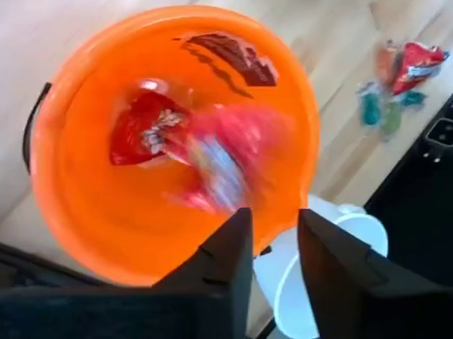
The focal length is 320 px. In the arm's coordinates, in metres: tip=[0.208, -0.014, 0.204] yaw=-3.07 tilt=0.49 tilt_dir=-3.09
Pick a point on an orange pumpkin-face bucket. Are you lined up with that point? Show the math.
Orange pumpkin-face bucket: pixel (61, 116)
Going straight down, the gripper lands at: (153, 119)
Error right in the image ≈ -0.062 m
Error up in the image ≈ 0.029 m
Image right, in the arm's axes = (cos(yaw), sin(yaw)) = (cos(-3.07), sin(-3.07)) = (-0.997, -0.072)
Image up, in the arm's axes = (-sin(yaw), cos(yaw)) = (0.072, -0.997)
Move = error right × image right + error up × image up = -0.062 × (-0.997, -0.072) + 0.029 × (0.072, -0.997) = (0.064, -0.024) m
Goal = tip + move = (0.208, -0.014) + (0.064, -0.024) = (0.272, -0.038) m
Distance to move = √(0.064² + (-0.024)²) = 0.068 m
Lined up (within 0.02 m)? 0.068 ≥ 0.02, so no
